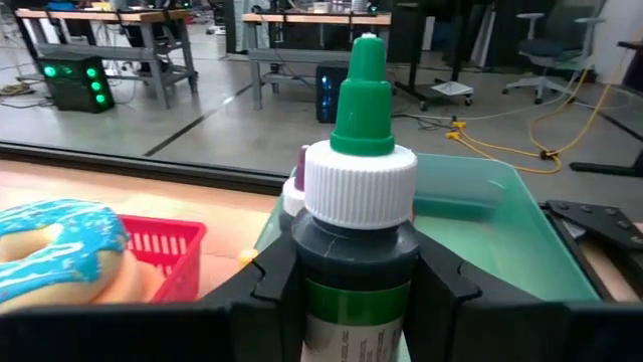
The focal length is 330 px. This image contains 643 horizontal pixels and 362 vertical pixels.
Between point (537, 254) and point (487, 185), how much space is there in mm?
89

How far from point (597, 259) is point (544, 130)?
304.1 cm

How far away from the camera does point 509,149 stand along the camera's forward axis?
96.43 inches

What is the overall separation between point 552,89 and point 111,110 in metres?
4.63

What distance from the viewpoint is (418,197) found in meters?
0.32

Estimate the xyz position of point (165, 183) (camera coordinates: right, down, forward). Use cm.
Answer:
(-18.0, 0.6, 38.0)

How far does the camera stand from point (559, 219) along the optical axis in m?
0.29

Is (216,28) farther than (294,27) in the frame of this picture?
Yes

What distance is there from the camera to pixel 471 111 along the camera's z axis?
125.05 inches

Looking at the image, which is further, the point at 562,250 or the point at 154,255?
the point at 154,255

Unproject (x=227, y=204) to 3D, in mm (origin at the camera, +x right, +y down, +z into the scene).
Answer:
(-98, 28, 346)

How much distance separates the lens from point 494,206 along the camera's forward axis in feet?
0.97

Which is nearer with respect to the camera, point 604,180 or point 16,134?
point 604,180

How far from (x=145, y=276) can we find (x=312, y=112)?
2972 mm

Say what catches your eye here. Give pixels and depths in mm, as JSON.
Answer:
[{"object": "bottle", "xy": [354, 191], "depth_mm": 72}]

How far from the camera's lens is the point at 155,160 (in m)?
0.40

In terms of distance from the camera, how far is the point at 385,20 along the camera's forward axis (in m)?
2.57

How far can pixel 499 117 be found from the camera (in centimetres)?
304.8
